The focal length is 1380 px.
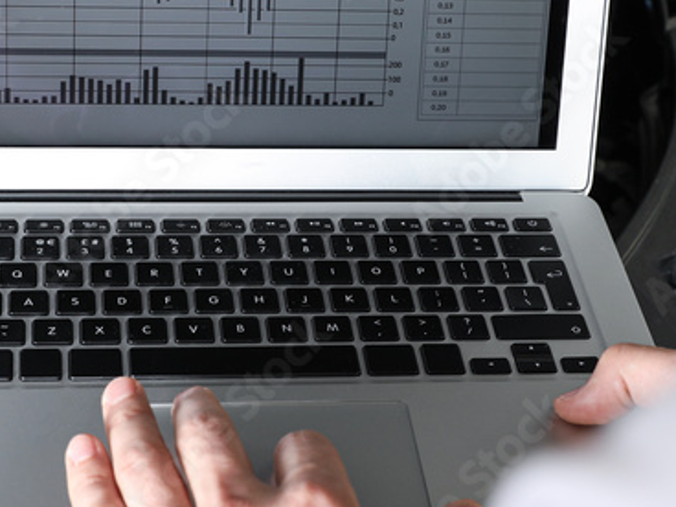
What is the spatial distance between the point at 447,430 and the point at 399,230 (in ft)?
0.49

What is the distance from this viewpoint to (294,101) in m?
0.85

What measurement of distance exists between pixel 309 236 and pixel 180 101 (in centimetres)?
11

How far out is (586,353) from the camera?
2.60 feet

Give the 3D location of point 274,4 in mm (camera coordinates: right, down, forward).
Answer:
(-38, -151, 830)

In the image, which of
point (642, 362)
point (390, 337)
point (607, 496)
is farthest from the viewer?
point (390, 337)

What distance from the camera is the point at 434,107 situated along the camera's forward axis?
0.87 meters

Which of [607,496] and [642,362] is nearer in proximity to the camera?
[607,496]

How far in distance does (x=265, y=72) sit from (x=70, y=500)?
1.02 ft

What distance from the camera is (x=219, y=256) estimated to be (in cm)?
81

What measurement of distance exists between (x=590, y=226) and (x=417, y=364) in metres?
0.17

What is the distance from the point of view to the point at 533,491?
361 millimetres

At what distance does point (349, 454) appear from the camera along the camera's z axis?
735 millimetres

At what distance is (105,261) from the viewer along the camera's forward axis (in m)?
0.80

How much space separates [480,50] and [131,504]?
0.40 metres

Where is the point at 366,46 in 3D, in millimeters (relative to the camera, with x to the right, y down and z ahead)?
(17, -128, 849)

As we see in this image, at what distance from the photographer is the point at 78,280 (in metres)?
0.79

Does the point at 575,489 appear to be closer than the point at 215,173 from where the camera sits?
Yes

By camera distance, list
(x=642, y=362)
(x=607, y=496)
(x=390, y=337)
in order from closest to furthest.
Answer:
(x=607, y=496) → (x=642, y=362) → (x=390, y=337)

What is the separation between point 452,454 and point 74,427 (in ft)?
0.65

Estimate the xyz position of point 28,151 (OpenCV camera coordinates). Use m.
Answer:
(-0.19, -0.06, 0.83)

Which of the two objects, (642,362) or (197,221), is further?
(197,221)

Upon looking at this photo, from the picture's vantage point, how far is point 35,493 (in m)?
0.69
